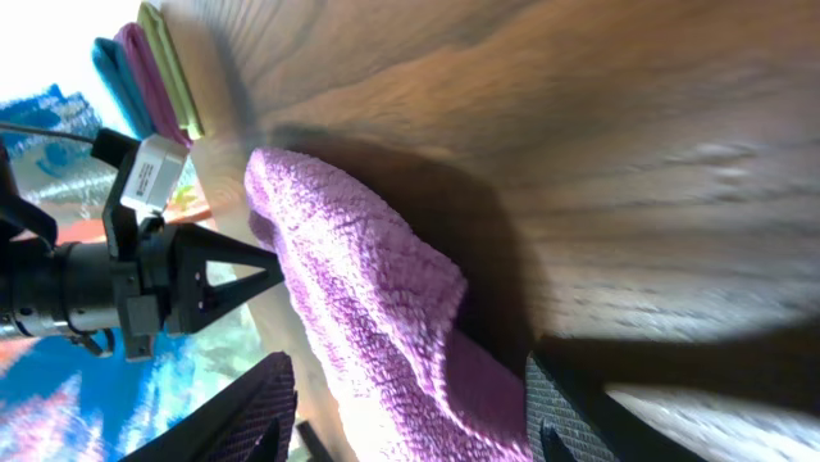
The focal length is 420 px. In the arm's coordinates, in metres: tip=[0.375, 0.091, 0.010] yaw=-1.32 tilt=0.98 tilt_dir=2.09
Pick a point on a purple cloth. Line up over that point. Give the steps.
Purple cloth: at (354, 239)
Spot straight below the gripper: (448, 355)
Gap right in the image ≈ -0.039 m
Gap up in the image ≈ 0.011 m
Image right, in the arm's axes = (cos(yaw), sin(yaw)) = (cos(-1.32), sin(-1.32)) = (0.248, -0.969)
Image up, in the arm's axes = (-sin(yaw), cos(yaw)) = (0.969, 0.248)
Move = gap right * image right + gap up * image up = -0.039 * (0.248, -0.969) + 0.011 * (0.969, 0.248) = (0.001, 0.041) m
Goal = tip + move = (0.375, 0.091) + (0.001, 0.041) = (0.376, 0.132) m
Length of the move = sqrt(0.001^2 + 0.041^2) = 0.041 m
Already lined up (within 0.02 m)? 0.041 >= 0.02, so no
